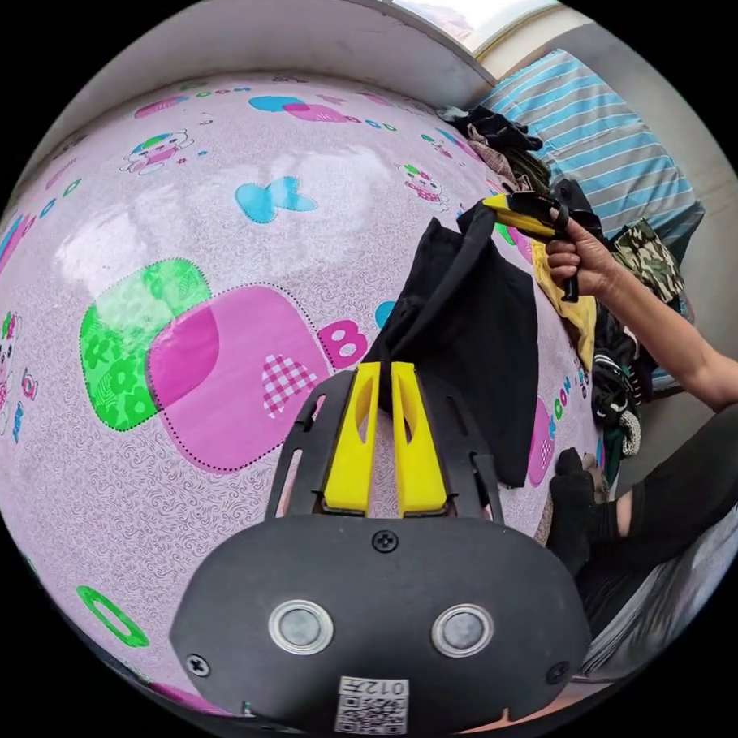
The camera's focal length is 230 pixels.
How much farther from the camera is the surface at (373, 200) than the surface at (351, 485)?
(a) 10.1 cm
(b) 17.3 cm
(b)

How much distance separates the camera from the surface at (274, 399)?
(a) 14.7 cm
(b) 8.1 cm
(a)

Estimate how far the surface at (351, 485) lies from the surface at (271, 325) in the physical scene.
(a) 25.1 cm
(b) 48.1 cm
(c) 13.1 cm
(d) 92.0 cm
(c)

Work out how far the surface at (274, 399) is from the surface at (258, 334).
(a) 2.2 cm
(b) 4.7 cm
(b)

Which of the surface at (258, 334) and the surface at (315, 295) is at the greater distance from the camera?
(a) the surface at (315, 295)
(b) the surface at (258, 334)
(a)

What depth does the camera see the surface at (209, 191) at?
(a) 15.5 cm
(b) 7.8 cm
(a)

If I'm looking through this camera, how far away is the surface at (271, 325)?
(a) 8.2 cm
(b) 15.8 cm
(b)

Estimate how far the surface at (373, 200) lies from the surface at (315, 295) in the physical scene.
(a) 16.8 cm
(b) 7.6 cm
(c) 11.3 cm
(a)

